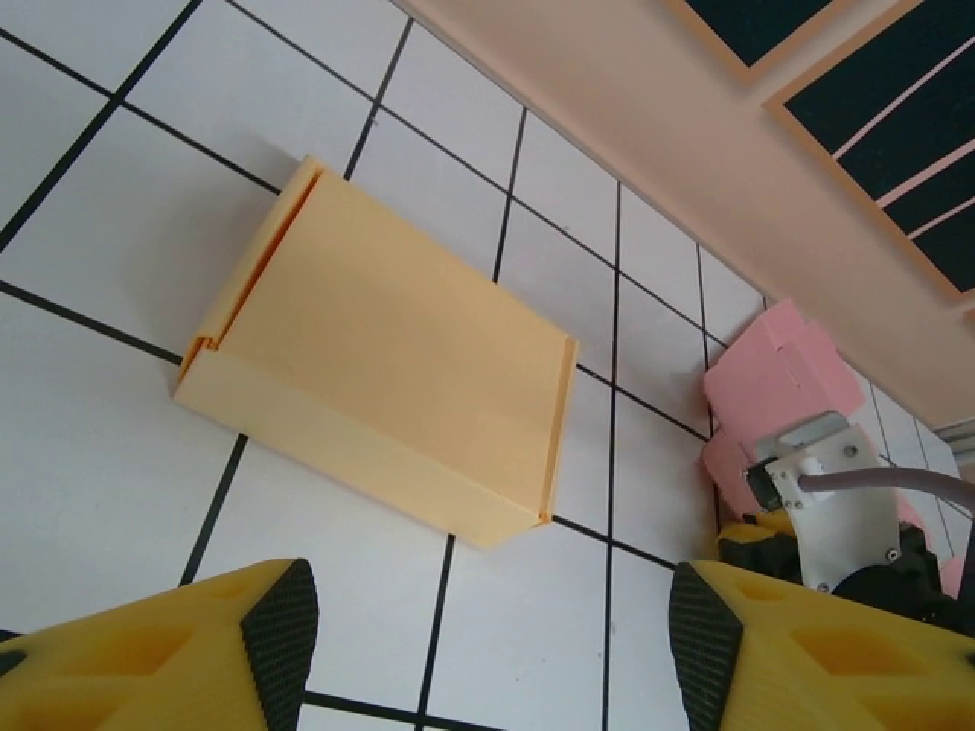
Input: How distant is the folded yellow paper box at pixel (383, 357) from the gripper fingertips?
A. 3.6 centimetres
B. 1.8 centimetres
C. 7.3 centimetres
D. 14.9 centimetres
Output: D
